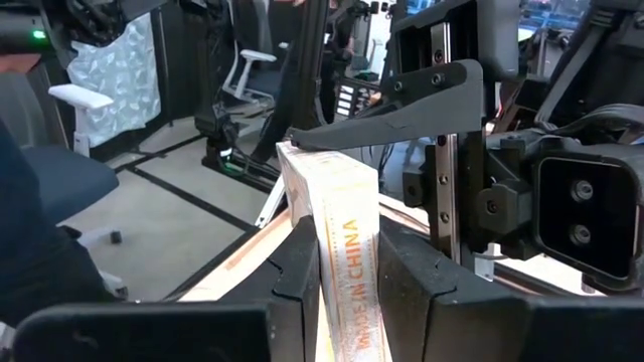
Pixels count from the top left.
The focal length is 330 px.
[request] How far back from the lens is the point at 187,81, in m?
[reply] Approximately 2.729 meters
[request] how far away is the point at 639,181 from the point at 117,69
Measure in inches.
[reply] Approximately 97.2 inches
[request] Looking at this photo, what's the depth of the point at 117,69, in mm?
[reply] Approximately 2040 millimeters
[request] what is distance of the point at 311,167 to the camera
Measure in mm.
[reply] Approximately 110 millimeters
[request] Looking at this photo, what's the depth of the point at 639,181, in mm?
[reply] Approximately 117 millimeters
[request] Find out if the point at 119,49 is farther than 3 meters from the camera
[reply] No
